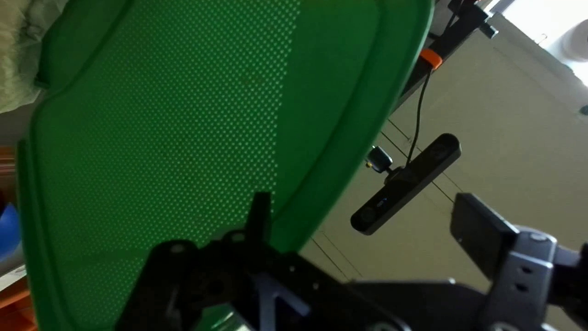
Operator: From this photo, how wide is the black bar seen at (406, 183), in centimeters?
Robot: Around 4.2 cm, I'd say.
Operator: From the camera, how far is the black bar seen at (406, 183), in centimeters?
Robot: Its depth is about 42.9 cm.
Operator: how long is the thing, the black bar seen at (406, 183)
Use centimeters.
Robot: 17.0 cm.
